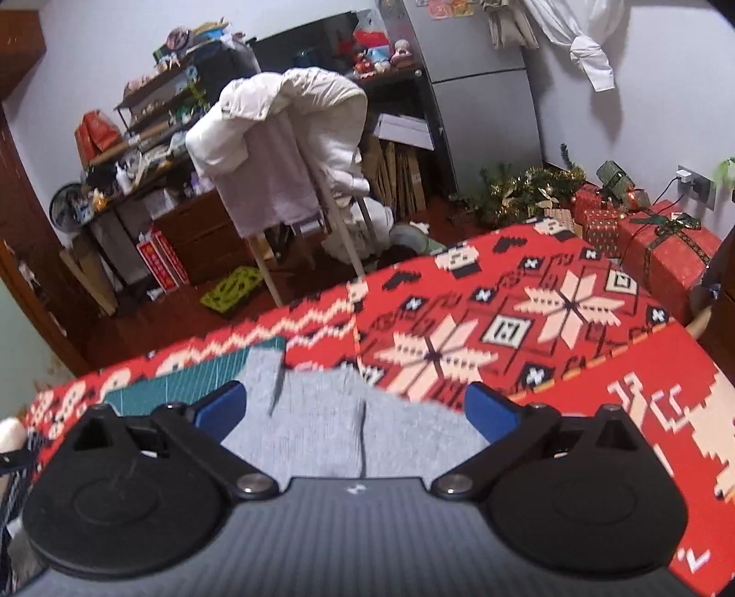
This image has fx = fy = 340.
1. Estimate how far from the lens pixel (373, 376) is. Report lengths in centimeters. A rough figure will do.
Pixel (373, 376) sits about 27 centimeters away.
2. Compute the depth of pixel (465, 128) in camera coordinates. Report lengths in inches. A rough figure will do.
Looks like 53 inches.
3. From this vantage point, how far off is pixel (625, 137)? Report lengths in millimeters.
The depth is 877 millimeters.
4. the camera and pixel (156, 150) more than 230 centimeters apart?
No.
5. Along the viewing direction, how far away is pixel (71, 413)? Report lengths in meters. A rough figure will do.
About 0.37 meters.
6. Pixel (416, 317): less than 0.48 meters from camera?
Yes.
